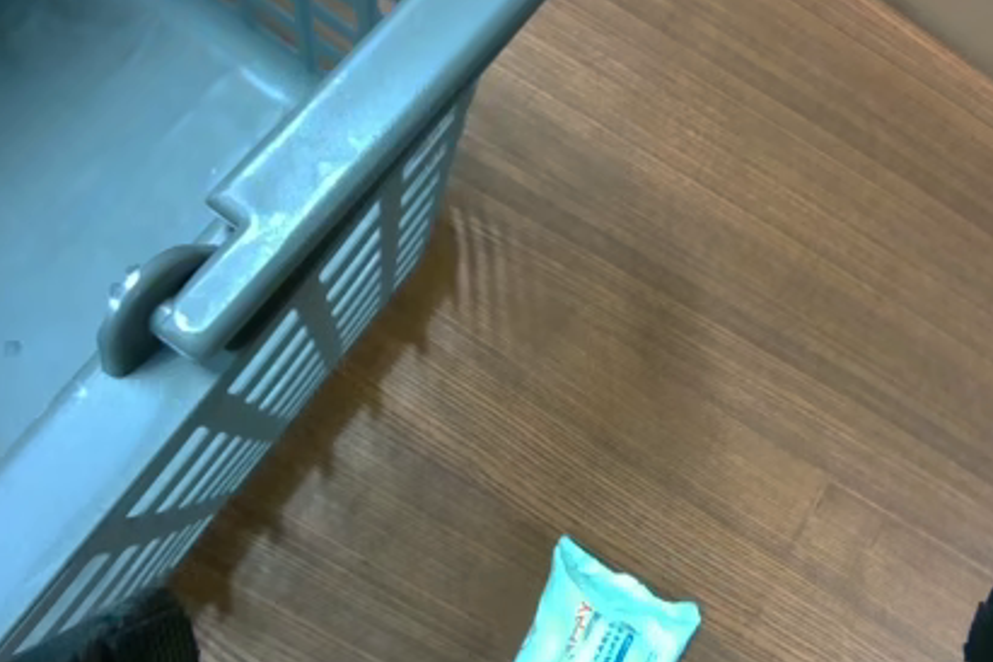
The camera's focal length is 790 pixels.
lateral correction for the light blue wipes pack ... right by 0.012 m
hand move to the grey plastic basket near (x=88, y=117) ... left by 0.229 m, up by 0.012 m, forward by 0.298 m
end effector approach offset of the light blue wipes pack ... 0.195 m
